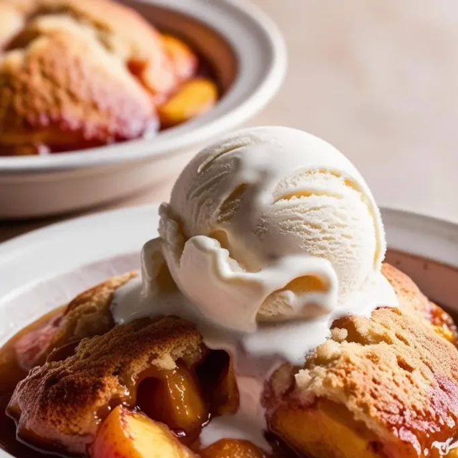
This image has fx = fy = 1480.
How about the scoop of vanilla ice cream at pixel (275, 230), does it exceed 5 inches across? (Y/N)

N

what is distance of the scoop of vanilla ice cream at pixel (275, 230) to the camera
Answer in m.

Around 0.389 metres.

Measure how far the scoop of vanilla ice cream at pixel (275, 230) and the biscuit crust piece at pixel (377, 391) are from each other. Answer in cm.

Best guess: 5.0 centimetres.

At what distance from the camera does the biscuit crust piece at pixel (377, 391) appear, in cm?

Around 37.9 centimetres.

